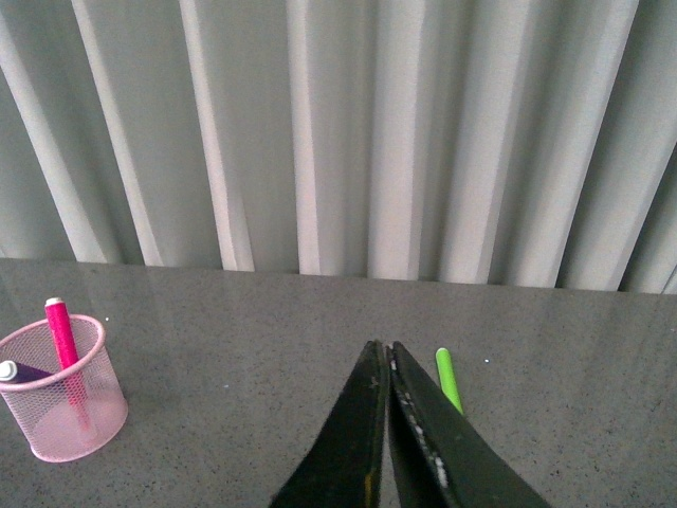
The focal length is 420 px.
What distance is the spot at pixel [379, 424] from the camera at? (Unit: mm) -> 70
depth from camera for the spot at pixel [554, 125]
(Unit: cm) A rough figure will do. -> 53
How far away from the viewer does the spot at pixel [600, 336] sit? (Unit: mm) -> 526
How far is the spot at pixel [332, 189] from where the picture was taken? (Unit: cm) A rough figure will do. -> 58
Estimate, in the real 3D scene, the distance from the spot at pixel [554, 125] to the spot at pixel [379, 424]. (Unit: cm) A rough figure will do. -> 56
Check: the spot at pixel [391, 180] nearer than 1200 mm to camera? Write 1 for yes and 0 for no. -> 1
